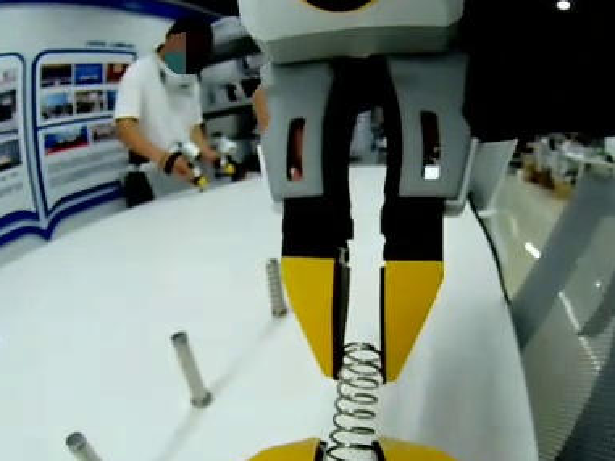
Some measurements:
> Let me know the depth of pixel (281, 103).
13.0cm
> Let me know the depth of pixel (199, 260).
52.4cm
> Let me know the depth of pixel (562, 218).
26.4cm
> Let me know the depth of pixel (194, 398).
21.3cm
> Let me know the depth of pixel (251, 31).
10.8cm
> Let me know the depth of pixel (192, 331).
31.8cm
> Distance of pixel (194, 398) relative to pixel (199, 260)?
33.1cm
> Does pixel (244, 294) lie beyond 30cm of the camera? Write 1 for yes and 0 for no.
1
